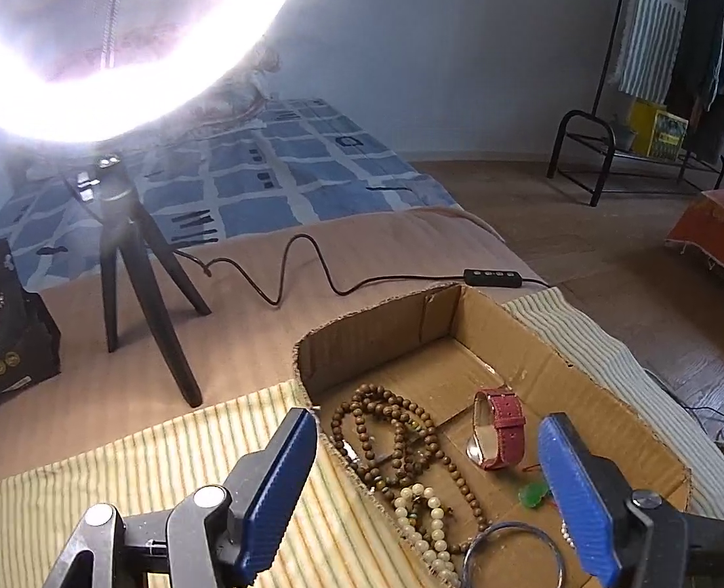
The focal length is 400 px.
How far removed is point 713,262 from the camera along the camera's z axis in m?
1.113

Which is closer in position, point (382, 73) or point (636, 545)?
point (636, 545)

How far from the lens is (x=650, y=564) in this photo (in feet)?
0.145

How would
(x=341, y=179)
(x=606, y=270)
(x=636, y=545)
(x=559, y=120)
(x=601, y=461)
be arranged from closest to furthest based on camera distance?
1. (x=636, y=545)
2. (x=601, y=461)
3. (x=341, y=179)
4. (x=606, y=270)
5. (x=559, y=120)

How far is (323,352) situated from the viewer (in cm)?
30.2

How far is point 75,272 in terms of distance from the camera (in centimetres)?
46.6

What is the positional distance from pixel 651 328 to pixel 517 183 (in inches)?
39.17

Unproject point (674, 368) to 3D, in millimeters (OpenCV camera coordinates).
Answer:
(780, 184, 784)

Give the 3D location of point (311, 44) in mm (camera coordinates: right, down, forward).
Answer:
(-225, -953, 1335)

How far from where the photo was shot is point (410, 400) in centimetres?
30.4

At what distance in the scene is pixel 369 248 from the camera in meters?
0.511

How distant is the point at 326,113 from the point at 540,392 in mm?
1154

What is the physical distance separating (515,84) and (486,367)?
1.839m

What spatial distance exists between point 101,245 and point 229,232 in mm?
285

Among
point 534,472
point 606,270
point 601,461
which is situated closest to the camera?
point 601,461

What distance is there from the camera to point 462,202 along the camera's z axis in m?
1.470

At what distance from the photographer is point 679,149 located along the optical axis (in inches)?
64.45

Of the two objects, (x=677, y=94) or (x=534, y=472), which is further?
(x=677, y=94)

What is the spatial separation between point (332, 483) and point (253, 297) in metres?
0.231

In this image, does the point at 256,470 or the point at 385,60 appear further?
the point at 385,60

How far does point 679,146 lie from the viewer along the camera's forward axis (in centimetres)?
162.6

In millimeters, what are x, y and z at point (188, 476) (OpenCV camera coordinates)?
(-132, 129, 255)

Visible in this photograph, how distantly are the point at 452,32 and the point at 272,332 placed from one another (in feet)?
5.390
